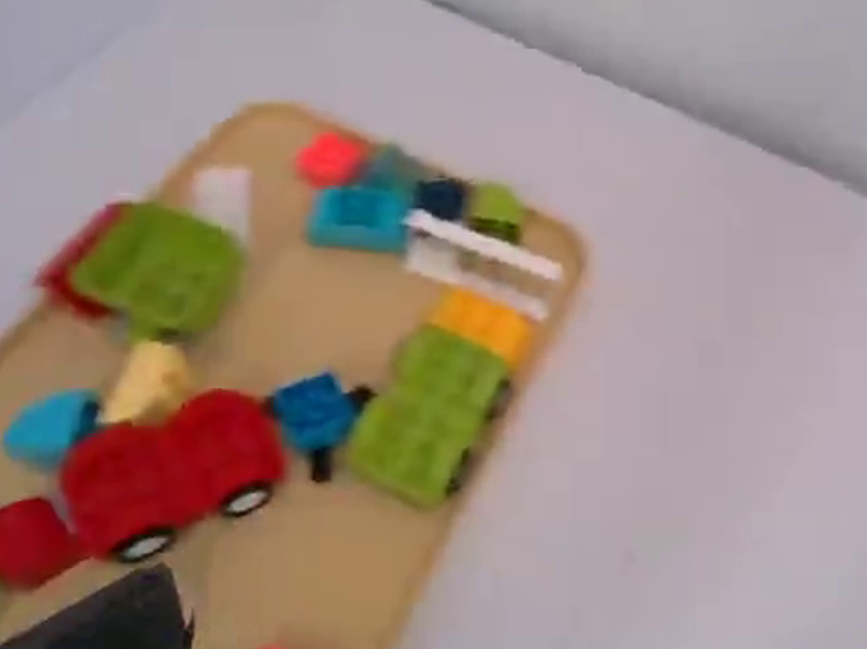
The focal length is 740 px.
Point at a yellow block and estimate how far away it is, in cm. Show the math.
Pixel: (473, 317)
Edges: (443, 299), (525, 348)
Size in pixels = √((525 − 443)² + (348 − 299)²) = 96 px
Actual size ≈ 5.7 cm
Distance = focal length × actual size / size in pixels = 740 × 5.7 / 96 = 43.9 cm
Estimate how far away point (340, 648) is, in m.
0.35
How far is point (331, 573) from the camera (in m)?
0.37
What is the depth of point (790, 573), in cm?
40.2
